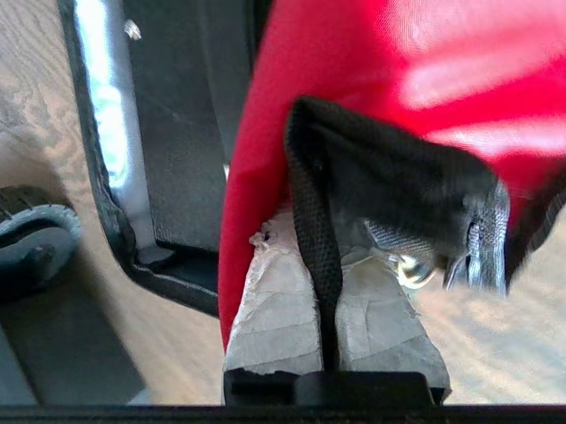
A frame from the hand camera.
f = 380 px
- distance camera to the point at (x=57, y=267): 508mm
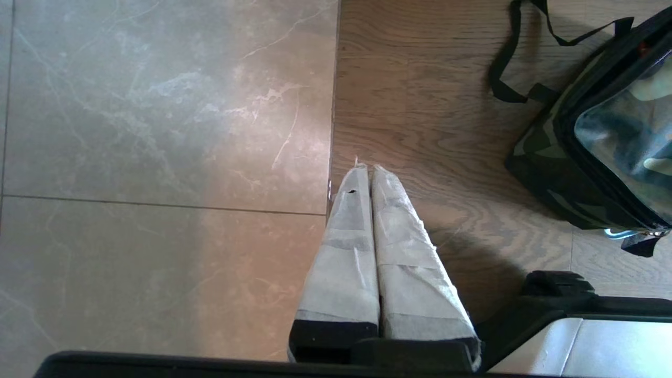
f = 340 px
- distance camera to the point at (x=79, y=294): 567mm
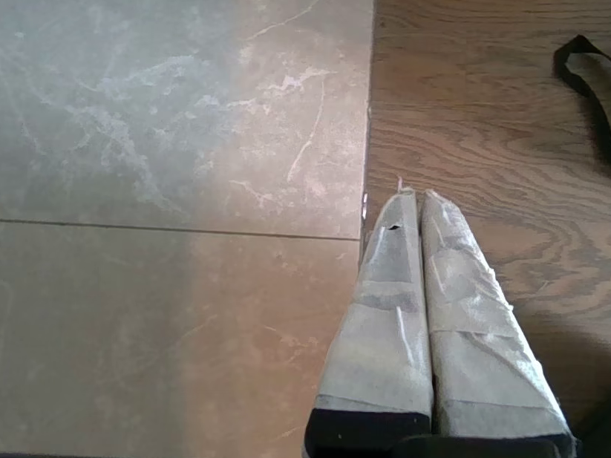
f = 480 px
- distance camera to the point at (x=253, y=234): 621mm
